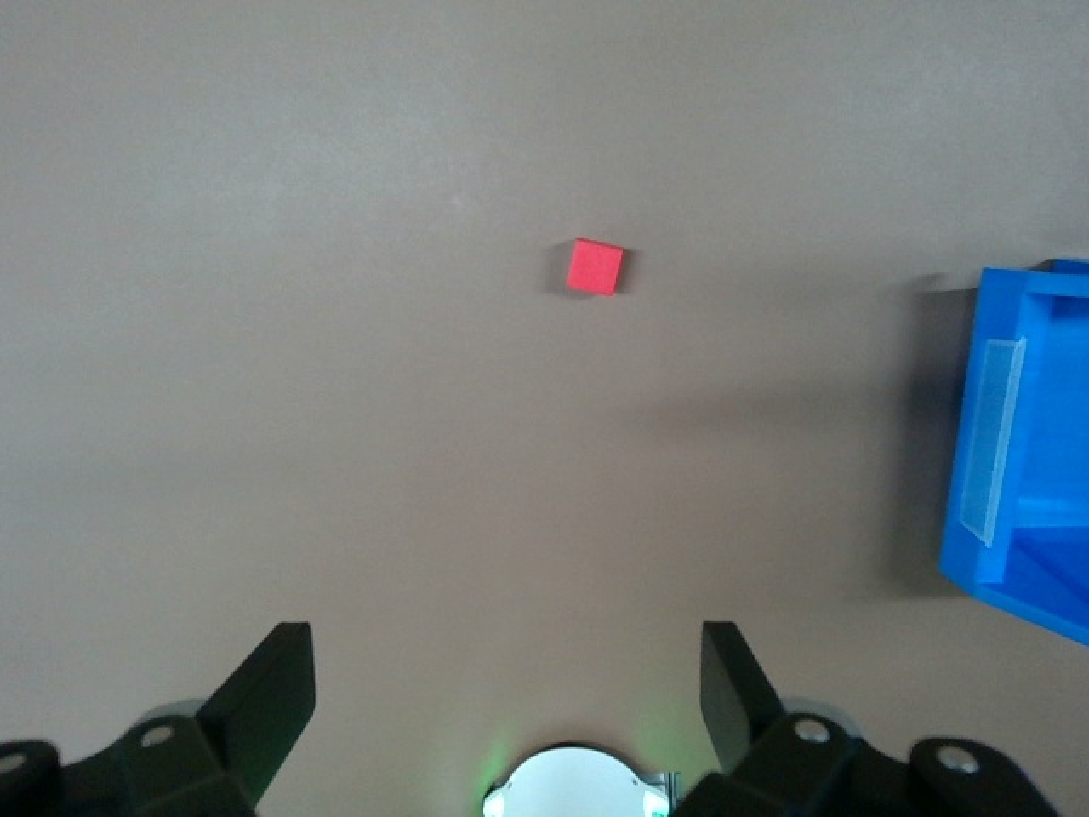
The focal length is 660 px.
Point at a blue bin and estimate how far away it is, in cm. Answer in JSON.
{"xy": [1014, 545], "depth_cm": 53.0}
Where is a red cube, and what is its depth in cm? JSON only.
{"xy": [596, 262], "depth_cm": 48.7}
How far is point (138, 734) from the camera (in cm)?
10.3
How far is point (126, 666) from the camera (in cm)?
65.1
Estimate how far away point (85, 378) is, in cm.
56.6
